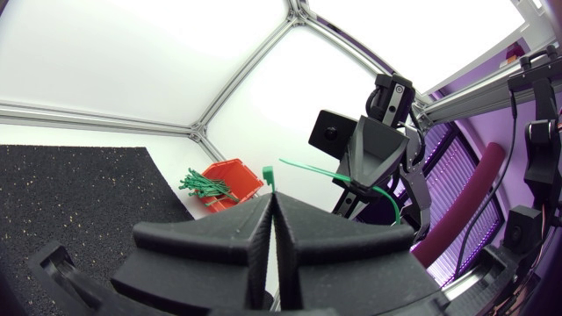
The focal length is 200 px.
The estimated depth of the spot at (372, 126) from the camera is 15 centimeters.
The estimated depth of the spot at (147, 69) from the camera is 49 centimeters.
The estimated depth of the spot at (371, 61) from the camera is 70 centimeters.
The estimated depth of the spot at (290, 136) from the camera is 82 centimeters.
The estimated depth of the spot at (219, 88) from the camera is 86 centimeters.
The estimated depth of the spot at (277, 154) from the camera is 83 centimeters.
